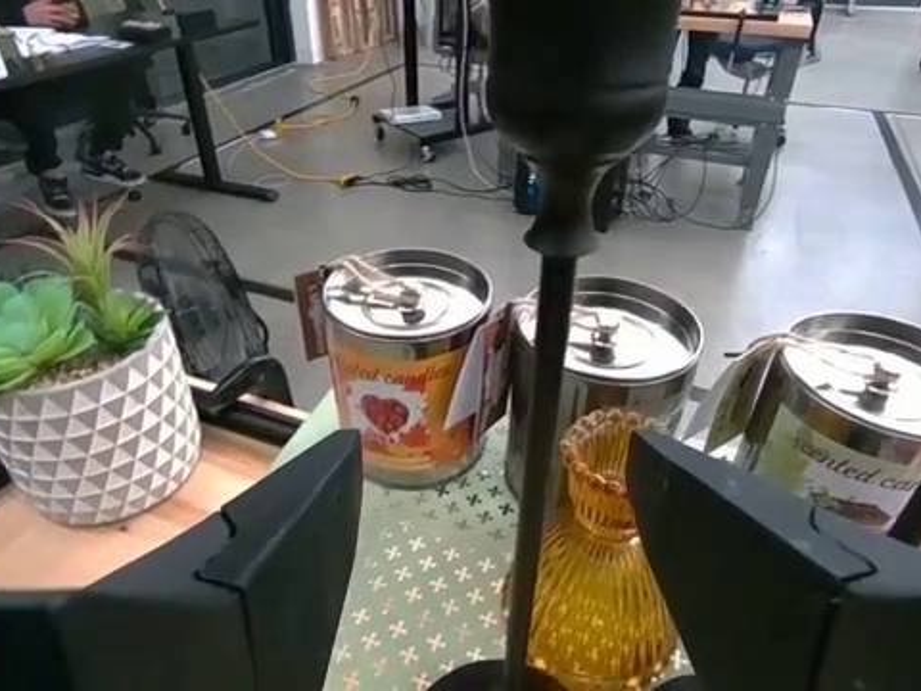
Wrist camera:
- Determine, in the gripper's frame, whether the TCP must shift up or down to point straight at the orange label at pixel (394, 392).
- To aim directly at the orange label at pixel (394, 392), the end effector must shift, in its own frame, down.
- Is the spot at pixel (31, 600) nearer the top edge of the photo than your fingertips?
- No.
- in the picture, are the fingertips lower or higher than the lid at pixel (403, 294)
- The fingertips are lower in the picture.
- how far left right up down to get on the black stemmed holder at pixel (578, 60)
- The offset is 5 millimeters to the right and 62 millimeters up.
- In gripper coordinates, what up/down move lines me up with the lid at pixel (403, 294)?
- For the arm to point straight at the lid at pixel (403, 294), its up/down shift in the gripper frame is 21 millimeters down.
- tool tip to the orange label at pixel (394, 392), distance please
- Close to 162 millimeters.
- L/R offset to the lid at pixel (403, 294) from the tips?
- 32 millimeters to the left, roughly.
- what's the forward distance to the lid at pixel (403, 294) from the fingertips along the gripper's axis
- 176 millimeters from the fingertips.
